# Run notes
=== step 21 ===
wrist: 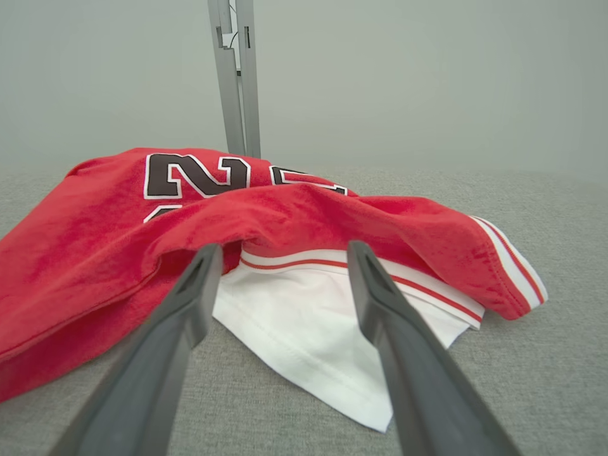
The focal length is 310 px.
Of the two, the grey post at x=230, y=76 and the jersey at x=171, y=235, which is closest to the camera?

the jersey

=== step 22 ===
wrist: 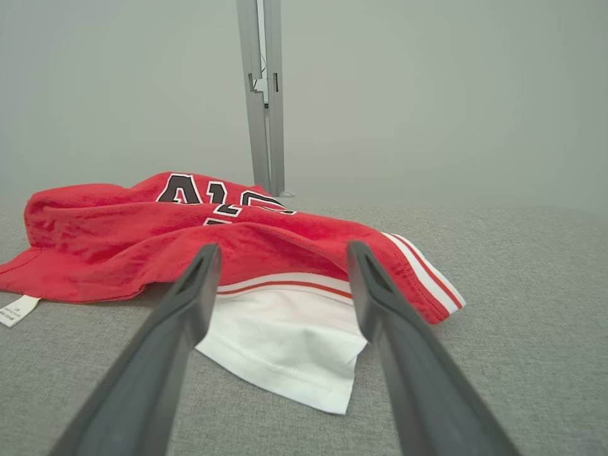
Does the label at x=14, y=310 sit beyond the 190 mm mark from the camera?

yes

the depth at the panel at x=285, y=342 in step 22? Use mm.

204 mm

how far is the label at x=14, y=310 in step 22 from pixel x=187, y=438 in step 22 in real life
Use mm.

203 mm

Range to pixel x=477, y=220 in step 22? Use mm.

395 mm

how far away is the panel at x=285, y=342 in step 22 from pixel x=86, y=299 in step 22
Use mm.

180 mm

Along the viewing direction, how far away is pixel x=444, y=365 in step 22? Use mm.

67 mm

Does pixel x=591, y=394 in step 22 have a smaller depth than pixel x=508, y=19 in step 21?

yes

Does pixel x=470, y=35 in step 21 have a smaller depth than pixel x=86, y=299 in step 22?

no

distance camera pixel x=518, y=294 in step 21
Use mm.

190 mm

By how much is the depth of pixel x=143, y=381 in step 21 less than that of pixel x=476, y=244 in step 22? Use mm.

290 mm

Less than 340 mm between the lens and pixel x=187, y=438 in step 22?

yes

